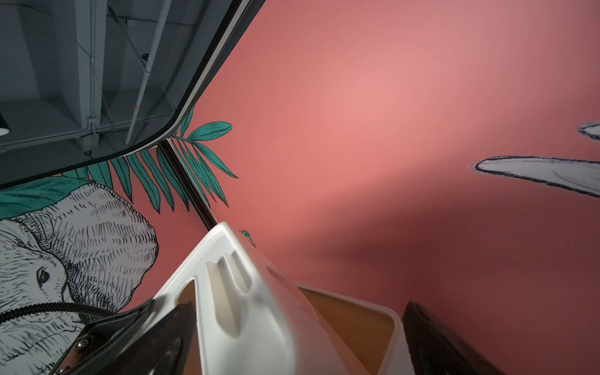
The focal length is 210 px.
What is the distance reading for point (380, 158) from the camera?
0.358 metres

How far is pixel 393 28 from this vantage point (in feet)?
0.908

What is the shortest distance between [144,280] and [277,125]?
597mm

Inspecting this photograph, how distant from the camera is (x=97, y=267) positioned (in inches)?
22.56

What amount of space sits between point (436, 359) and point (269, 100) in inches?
18.22

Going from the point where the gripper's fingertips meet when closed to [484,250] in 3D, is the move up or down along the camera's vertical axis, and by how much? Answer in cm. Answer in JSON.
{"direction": "down", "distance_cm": 2.9}

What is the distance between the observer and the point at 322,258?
546mm

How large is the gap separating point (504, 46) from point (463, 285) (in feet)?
1.061

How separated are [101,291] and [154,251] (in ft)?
0.489

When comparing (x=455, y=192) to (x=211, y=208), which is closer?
(x=455, y=192)

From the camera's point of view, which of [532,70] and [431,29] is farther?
[431,29]

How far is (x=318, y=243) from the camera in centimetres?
53.3

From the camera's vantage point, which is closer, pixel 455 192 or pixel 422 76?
pixel 422 76

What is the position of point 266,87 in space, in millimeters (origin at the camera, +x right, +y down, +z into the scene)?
(-66, -209, 446)

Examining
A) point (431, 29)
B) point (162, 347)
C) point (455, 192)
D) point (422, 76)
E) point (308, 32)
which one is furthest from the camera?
point (308, 32)

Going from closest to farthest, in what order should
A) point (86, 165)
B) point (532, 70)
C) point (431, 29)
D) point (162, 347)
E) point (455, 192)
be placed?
point (162, 347) → point (532, 70) → point (431, 29) → point (455, 192) → point (86, 165)

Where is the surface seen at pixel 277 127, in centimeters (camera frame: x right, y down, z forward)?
(-4.3, -13.7, 47.0)

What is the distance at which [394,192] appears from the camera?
0.365 meters

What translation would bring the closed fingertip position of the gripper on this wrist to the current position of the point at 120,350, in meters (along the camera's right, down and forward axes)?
(-0.138, 0.063, 0.067)

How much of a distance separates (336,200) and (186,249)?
1.882 ft

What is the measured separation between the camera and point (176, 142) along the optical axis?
0.726 metres

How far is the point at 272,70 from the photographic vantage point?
0.422 m

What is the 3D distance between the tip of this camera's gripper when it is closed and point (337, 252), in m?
0.431

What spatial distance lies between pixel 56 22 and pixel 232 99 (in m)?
2.834

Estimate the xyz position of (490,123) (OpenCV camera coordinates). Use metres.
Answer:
(0.234, -0.078, 0.254)

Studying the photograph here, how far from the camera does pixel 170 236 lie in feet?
2.324

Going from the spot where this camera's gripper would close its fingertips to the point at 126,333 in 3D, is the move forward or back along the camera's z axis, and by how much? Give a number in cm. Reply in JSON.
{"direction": "forward", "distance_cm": 7.1}
